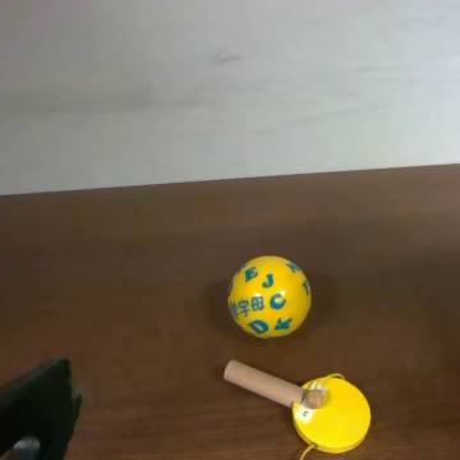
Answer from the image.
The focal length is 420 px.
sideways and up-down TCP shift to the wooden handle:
right by 0.2 in, down by 5.8 in
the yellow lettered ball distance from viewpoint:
11.9 in
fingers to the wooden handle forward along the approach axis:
5.1 in
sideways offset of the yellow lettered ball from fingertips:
left by 0.2 in
